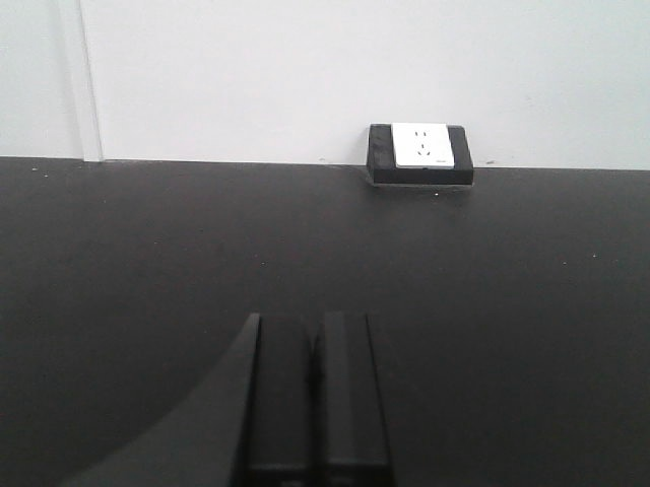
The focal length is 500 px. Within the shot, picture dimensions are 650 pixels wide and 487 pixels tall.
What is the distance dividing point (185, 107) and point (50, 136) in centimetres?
21.7

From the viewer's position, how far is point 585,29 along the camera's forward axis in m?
0.731

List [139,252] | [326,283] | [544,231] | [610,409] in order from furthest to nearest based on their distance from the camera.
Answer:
[544,231]
[139,252]
[326,283]
[610,409]

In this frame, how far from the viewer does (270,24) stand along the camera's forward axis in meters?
0.721

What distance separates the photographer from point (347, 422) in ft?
0.269

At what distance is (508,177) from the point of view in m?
0.776

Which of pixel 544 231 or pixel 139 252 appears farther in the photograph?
pixel 544 231

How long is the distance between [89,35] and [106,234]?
0.334m

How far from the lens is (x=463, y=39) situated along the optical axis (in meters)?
0.734

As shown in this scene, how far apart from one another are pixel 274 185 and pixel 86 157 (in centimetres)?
31.3

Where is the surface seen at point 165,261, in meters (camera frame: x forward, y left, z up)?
(0.508, 0.149, -0.040)

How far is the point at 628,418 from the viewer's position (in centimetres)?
33.0

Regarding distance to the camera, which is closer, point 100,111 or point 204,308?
point 204,308

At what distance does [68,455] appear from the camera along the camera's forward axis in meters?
0.293

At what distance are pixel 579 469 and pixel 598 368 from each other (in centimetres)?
10.7

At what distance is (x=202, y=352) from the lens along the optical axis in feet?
1.247

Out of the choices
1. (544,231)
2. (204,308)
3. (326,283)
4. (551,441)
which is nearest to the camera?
(551,441)

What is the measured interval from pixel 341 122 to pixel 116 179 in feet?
1.137

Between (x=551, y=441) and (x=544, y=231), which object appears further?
(x=544, y=231)

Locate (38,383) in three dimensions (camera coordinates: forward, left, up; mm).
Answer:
(346, 188, -111)

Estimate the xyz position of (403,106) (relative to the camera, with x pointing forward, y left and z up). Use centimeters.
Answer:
(77.4, -14.0, 17.9)

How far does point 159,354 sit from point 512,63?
25.55 inches

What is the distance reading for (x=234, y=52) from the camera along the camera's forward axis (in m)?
0.736
